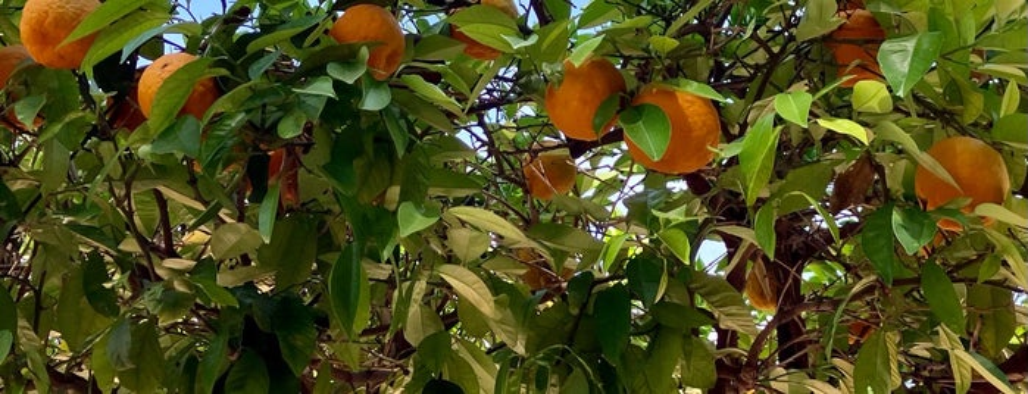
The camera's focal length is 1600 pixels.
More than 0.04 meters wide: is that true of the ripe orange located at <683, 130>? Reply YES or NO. YES
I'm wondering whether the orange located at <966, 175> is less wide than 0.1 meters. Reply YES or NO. YES
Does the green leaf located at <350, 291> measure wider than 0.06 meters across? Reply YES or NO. NO
